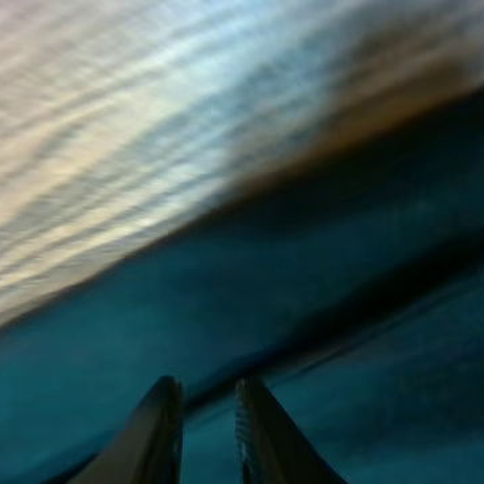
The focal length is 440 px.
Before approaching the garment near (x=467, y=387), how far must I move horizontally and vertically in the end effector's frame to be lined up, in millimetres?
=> right 76 mm, down 21 mm
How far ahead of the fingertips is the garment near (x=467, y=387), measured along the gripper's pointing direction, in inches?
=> 1.0 in
